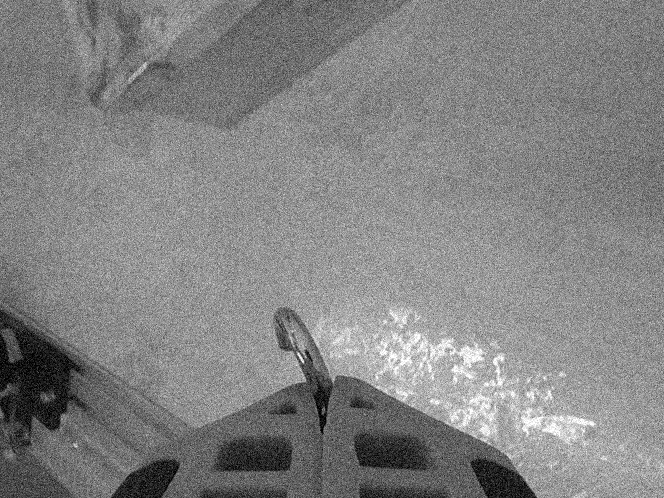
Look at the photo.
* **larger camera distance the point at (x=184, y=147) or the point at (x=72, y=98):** The point at (x=72, y=98)
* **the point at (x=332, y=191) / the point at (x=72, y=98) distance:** 276 mm
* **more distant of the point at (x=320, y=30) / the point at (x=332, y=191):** The point at (x=332, y=191)
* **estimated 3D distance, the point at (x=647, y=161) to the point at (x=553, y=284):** 58 mm
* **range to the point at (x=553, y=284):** 198 mm
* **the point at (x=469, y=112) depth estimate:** 212 mm
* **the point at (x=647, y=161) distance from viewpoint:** 177 mm
